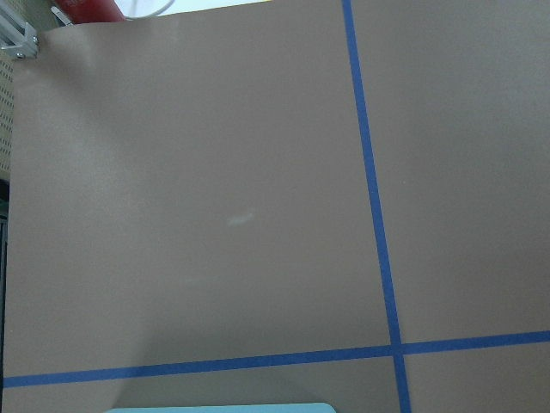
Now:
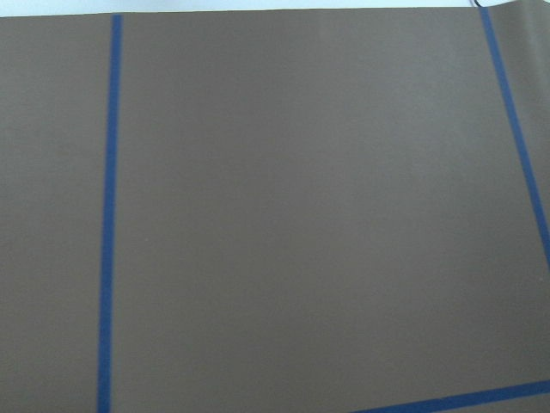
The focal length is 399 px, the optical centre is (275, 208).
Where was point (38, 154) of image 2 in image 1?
[313, 113]
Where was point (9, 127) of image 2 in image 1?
[288, 92]
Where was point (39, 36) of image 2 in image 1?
[299, 14]
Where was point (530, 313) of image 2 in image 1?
out of view
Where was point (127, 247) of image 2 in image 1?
[396, 187]
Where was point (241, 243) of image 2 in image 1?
[493, 183]
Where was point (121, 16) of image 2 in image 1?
out of view
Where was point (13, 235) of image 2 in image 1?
[304, 178]
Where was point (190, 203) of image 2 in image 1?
[444, 150]
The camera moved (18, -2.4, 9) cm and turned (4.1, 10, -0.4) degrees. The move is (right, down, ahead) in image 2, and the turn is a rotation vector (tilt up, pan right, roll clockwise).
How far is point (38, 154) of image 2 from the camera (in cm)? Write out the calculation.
In image 1: (313, 113)
Lens distortion: small
Without the rotation = (313, 113) rotated by (-4.1, -10, 0.4) degrees = (244, 143)
Parallax in x = 244 − 38 = 206 px
Pixels from centre = 244 − 275 = -31 px
Depth = (focal length × move right − pixels from centre × move ahead) ÷ parallax = (399 × 18 − (-31) × 9) ÷ 206 = (7182 − (-279)) ÷ 206 = 7461 ÷ 206 = 36.2 cm
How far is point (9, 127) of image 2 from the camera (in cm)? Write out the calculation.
In image 1: (288, 92)
Lens distortion: small
Without the rotation = (288, 92) rotated by (-4.1, -10, 0.4) degrees = (219, 121)
Parallax in x = 219 − 9 = 210 px
Pixels from centre = 219 − 275 = -56 px
Depth = (focal length × move right − pixels from centre × move ahead) ÷ parallax = (399 × 18 − (-56) × 9) ÷ 210 = (7182 − (-504)) ÷ 210 = 7686 ÷ 210 = 36.6 cm
